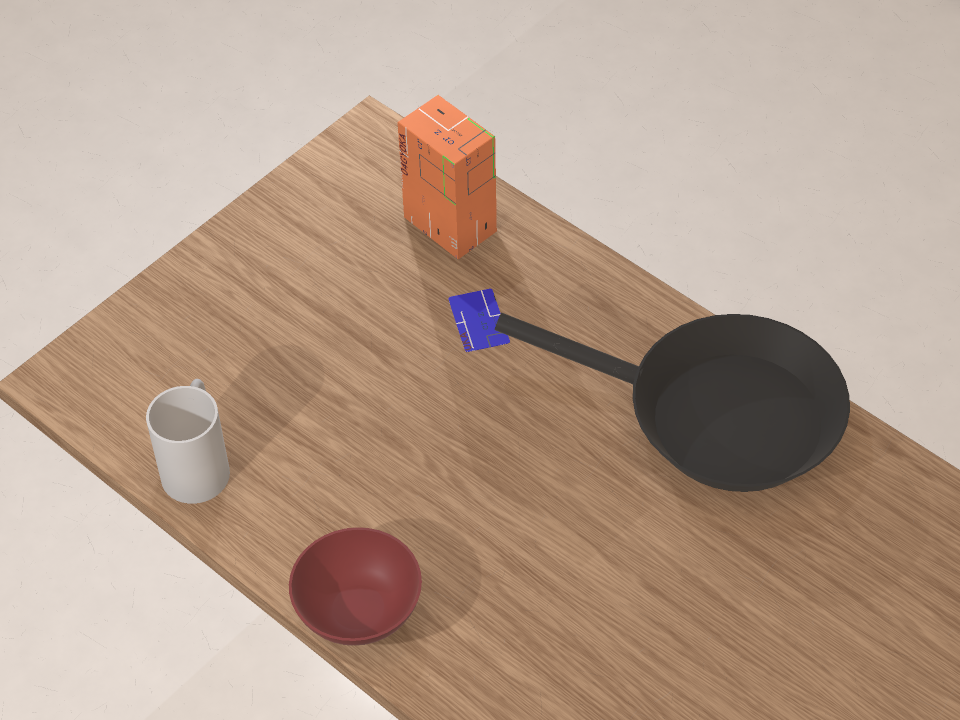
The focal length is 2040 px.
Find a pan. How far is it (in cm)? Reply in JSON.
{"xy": [725, 397], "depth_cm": 231.1}
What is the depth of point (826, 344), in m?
3.34
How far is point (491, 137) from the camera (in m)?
2.35
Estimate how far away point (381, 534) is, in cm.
214.9
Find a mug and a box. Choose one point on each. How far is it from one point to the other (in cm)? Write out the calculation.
Mug: at (191, 459), depth ≈ 217.6 cm
Box: at (448, 176), depth ≈ 234.9 cm
Difference in the image plane ≈ 41.7 cm
Depth difference = 234.9 − 217.6 = 17.3 cm
Distance = √(difference in the image plane² + depth difference²) = √(41.7² + 17.3²) = 45.1 cm
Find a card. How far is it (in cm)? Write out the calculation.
Pixel: (477, 320)
Edges: (457, 327), (500, 313)
Apparent size = √((500 − 457)² + (327 − 313)²) = 45 px
True size ≈ 5.4 cm
Depth = focal length × true size ÷ apparent size = 2040 × 5.4 ÷ 45 = 244.8 cm
